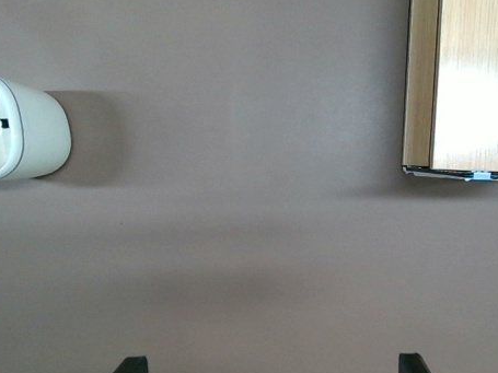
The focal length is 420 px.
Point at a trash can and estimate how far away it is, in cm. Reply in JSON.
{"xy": [9, 128], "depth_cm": 49.4}
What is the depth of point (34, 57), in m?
0.612
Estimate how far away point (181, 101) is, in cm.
61.6
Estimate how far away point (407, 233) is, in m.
0.634
